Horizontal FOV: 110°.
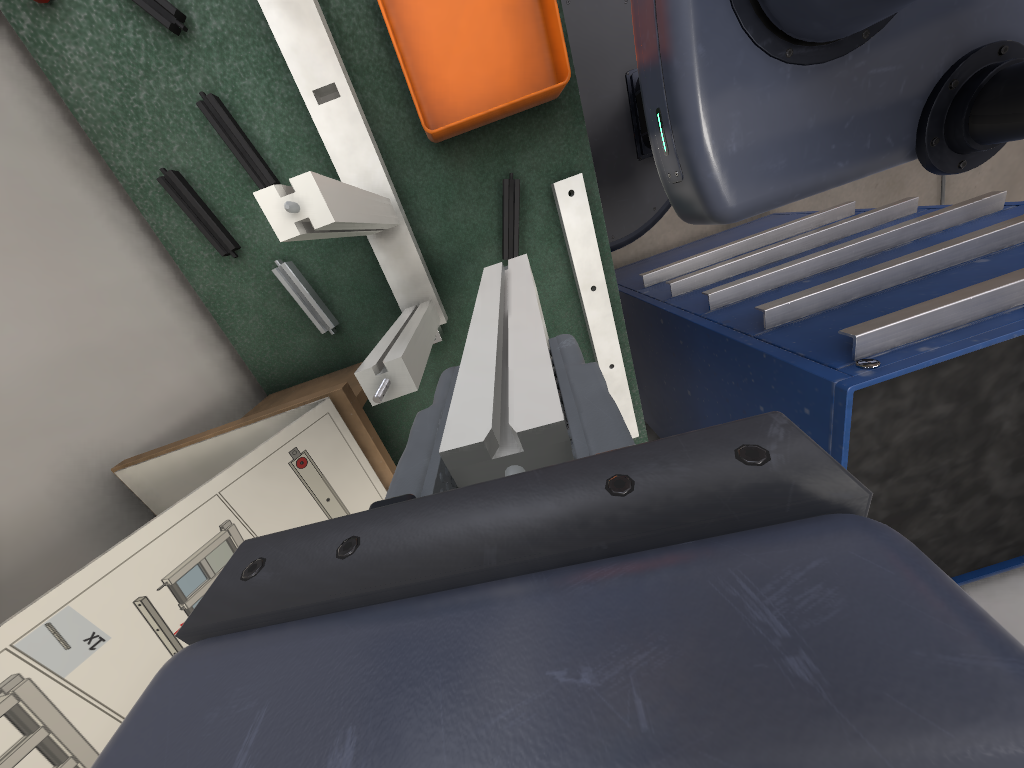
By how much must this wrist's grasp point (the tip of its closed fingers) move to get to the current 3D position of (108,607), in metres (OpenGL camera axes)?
(-0.199, -0.116, -0.023)

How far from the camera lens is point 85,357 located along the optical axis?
0.33 meters

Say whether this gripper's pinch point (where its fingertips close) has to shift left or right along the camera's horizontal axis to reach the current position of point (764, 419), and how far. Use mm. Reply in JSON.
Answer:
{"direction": "right", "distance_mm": 43}

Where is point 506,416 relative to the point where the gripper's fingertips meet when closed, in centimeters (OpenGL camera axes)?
(-0.2, -1.6, 3.8)

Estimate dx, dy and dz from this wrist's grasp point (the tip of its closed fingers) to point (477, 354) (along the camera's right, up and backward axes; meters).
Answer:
(-0.014, 0.007, 0.006)

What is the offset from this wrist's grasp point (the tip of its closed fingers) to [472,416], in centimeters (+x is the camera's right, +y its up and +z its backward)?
(-1.2, -1.6, 4.4)

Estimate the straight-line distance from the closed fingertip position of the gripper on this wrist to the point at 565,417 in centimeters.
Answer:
5.6

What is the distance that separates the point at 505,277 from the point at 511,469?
0.20 metres

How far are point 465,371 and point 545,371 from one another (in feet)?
0.12

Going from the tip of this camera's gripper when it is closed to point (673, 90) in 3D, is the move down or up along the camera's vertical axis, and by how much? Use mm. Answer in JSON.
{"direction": "up", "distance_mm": 226}

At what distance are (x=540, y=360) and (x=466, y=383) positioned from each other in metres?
0.03

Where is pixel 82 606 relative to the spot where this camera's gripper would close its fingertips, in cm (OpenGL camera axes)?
(-20.4, -11.1, -1.6)

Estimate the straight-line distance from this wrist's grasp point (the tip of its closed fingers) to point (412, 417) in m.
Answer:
0.43

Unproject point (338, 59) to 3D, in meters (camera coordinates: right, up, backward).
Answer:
(-0.174, 0.326, -0.364)

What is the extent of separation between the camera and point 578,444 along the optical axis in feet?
0.30

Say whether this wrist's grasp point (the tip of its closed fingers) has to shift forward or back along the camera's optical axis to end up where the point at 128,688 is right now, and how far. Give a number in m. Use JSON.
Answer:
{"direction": "forward", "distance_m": 0.026}

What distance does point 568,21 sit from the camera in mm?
809

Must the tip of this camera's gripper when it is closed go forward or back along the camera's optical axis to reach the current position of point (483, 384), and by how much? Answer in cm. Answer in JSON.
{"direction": "back", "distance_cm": 2.9}

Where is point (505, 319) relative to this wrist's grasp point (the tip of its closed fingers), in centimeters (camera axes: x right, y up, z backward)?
(-0.3, 2.9, -4.0)

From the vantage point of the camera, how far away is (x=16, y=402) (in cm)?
27.4
